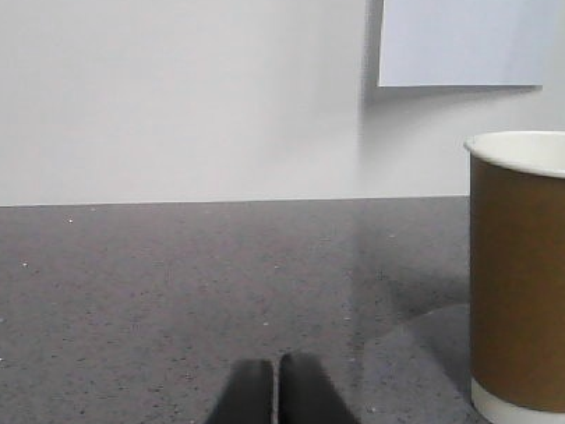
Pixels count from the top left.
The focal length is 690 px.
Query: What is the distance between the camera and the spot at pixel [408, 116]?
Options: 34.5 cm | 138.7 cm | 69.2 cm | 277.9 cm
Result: 69.2 cm
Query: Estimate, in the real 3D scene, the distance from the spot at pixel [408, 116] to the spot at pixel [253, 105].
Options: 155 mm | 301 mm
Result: 155 mm
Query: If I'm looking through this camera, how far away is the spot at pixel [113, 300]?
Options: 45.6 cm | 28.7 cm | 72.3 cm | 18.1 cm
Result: 45.6 cm
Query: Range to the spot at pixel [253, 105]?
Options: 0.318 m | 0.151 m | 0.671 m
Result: 0.671 m
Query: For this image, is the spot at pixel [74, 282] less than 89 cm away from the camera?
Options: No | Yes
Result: Yes
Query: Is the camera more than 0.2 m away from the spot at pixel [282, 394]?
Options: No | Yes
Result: No
